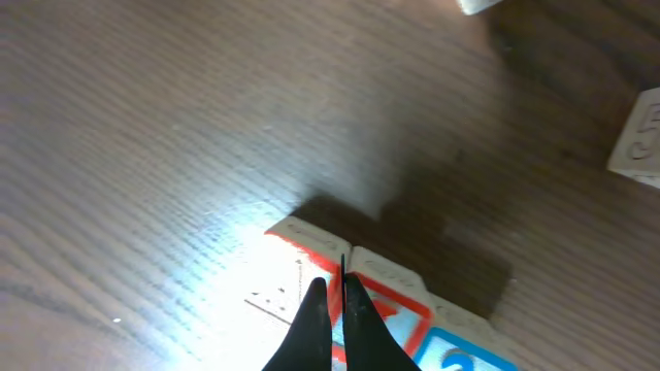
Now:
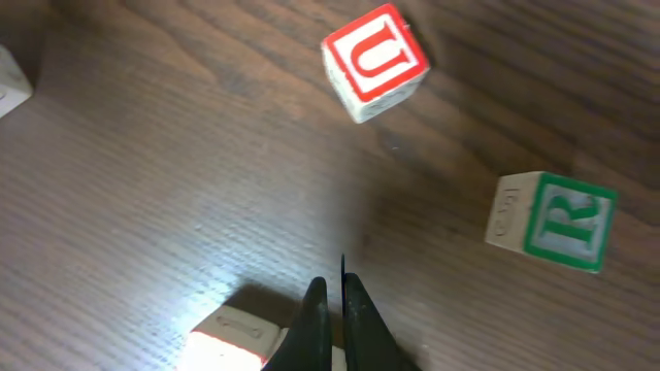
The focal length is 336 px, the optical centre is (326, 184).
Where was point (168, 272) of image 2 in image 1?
[232, 176]
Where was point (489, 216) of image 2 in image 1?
[616, 140]
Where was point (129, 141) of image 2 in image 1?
[193, 24]
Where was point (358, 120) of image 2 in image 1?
[468, 10]
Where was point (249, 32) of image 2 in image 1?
out of view
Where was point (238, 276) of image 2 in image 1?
[308, 186]
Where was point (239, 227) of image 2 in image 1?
[314, 131]
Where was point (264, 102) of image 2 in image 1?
out of view
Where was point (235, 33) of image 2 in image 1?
out of view
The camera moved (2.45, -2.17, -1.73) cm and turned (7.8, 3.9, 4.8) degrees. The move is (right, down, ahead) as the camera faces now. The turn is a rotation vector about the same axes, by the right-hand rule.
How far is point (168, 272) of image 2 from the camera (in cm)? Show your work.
Match in image 1: (232, 176)
Lens distortion: small
Corrected for the turn = (232, 176) rotated by (-7.8, -3.9, -4.8) degrees = (208, 231)
Shift in y = 231 - 272 = -41 px
Pixels from centre = 231 - 184 = 47 px
Depth = (focal length * move down - pixels from centre * move ahead) / shift = (336 * (-2.17) - 47 * (-1.73)) / (-41) = (-729.12 - (-81.31)) / (-41) = -647.81 / (-41) = 15.8 cm
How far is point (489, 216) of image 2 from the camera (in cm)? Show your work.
Match in image 1: (616, 140)
Lens distortion: small
Corrected for the turn = (616, 140) rotated by (-7.8, -3.9, -4.8) degrees = (573, 165)
Shift in x = 573 - 489 = 84 px
Pixels from centre = 573 - 326 = 247 px
Depth = (focal length * move right - pixels from centre * move ahead) / shift = (336 * 2.45 - 247 * (-1.73)) / 84 = (823.2 - (-427.31)) / 84 = 1250.51 / 84 = 14.9 cm
